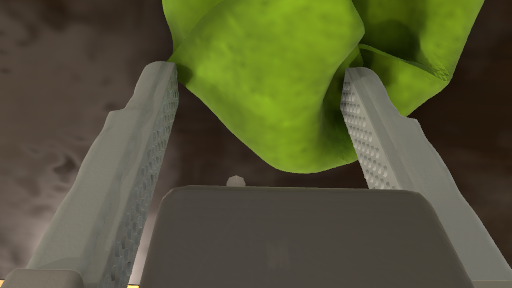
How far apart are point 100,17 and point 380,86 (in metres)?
0.11

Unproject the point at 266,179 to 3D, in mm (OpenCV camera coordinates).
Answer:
(5, 17, 208)

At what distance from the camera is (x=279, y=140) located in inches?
6.00

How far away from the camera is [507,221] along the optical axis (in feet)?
0.73

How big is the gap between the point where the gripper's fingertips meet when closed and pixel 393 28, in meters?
0.06

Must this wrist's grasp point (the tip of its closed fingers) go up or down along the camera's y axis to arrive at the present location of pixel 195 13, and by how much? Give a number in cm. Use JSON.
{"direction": "up", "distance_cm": 2.2}

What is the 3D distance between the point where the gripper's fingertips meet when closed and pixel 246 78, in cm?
2.3

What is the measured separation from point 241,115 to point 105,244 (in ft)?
0.25

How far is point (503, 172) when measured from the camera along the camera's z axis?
0.21 m

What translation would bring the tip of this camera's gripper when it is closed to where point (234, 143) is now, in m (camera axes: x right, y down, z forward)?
(-0.011, 0.022, 0.031)

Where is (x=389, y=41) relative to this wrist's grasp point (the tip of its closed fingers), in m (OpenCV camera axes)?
(0.050, -0.018, 0.005)

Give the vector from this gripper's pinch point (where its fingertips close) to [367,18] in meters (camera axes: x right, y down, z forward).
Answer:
(0.040, -0.025, 0.001)

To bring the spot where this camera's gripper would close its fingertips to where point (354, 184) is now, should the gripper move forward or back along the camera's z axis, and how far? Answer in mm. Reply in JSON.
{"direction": "forward", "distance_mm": 43}

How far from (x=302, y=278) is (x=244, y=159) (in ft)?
0.53

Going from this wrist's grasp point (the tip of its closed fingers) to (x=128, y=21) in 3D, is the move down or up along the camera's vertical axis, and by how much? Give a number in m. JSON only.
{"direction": "up", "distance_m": 0.025}

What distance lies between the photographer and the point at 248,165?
0.20 m

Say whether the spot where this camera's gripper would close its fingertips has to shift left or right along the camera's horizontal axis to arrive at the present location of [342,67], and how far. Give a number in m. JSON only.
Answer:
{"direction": "right", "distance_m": 0.030}

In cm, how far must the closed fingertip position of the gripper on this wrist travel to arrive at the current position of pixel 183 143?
5.1

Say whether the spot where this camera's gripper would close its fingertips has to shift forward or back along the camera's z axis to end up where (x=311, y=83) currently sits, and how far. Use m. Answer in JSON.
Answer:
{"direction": "back", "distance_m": 0.026}

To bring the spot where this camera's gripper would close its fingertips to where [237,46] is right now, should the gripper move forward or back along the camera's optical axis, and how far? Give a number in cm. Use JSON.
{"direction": "back", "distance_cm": 2.6}
